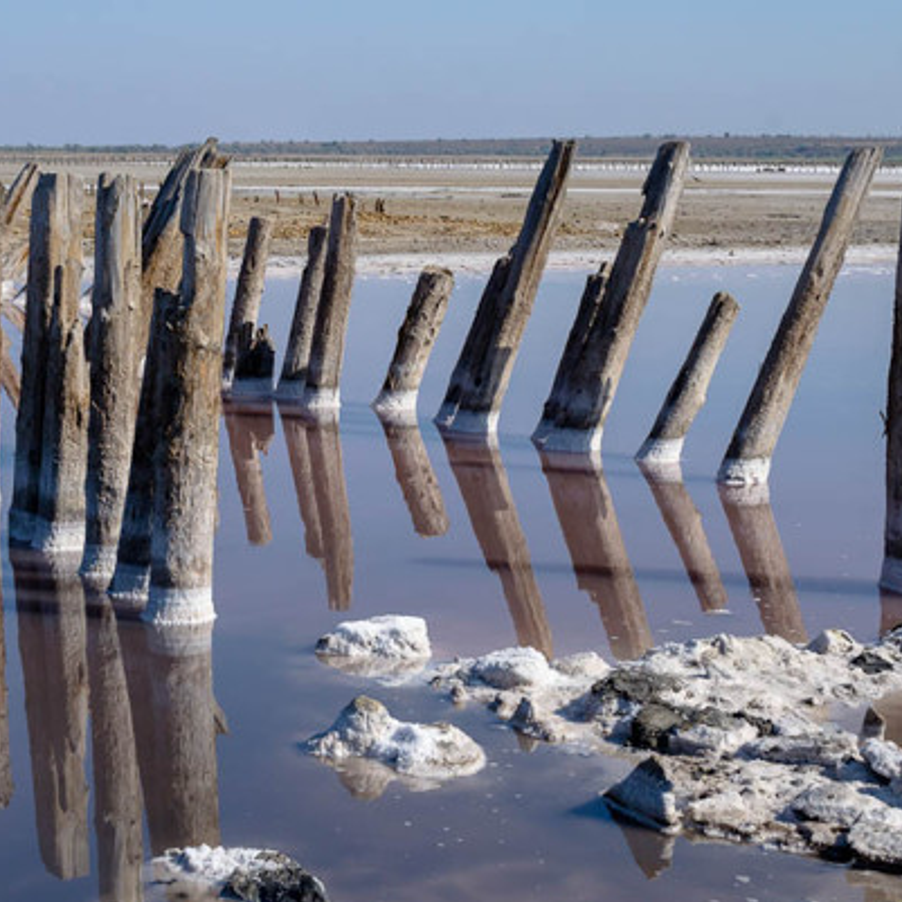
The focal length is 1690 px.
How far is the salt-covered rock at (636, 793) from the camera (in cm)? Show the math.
Edge pixels: (601, 795), (677, 795)
Actual span ≈ 27.0 cm
Apparent span = 677 - 601 = 76 px
Depth = focal length · actual span / apparent span = 1690 · 27.0 / 76 = 600.4 cm
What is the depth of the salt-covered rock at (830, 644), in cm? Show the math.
Edge pixels: (808, 642), (860, 645)
Actual span ≈ 24.3 cm
Apparent span = √((860 - 808)² + (645 - 642)²) = 52 px
Depth = focal length · actual span / apparent span = 1690 · 24.3 / 52 = 789.8 cm
